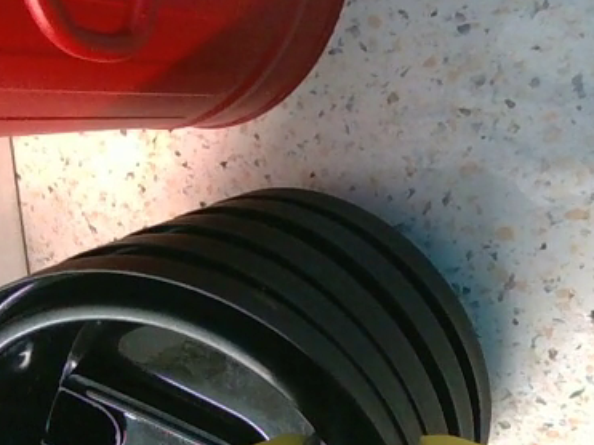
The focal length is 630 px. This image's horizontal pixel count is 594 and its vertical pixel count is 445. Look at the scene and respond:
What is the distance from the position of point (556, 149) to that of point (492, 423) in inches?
2.59

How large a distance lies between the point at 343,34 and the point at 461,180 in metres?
0.045

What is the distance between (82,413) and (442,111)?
96mm

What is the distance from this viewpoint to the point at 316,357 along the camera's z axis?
0.089m

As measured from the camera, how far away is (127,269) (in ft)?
0.313

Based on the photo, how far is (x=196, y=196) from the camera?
18.4cm

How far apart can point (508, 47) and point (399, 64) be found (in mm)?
25

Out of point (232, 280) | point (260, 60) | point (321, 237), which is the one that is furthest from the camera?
point (260, 60)

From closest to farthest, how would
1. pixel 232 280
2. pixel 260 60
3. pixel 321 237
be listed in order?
pixel 232 280 → pixel 321 237 → pixel 260 60

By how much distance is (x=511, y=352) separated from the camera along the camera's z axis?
0.455ft

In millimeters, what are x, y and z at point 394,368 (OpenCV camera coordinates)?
(16, 24, 102)

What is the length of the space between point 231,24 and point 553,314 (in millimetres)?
90

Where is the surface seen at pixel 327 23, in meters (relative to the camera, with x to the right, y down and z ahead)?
(0.007, -0.047, 0.147)

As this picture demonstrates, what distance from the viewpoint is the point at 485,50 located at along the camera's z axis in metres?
0.131

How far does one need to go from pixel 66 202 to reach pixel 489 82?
14.7 cm

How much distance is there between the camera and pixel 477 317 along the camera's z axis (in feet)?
0.465

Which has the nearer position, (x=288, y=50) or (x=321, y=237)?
(x=321, y=237)

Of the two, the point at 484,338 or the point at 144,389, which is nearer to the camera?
the point at 144,389

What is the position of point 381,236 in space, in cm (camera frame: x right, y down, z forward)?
(1.7, 0.3, 12.7)

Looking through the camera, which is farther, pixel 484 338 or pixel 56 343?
pixel 484 338

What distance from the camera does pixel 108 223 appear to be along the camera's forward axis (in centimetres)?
20.7

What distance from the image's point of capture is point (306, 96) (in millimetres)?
158

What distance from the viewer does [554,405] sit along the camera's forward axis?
135mm
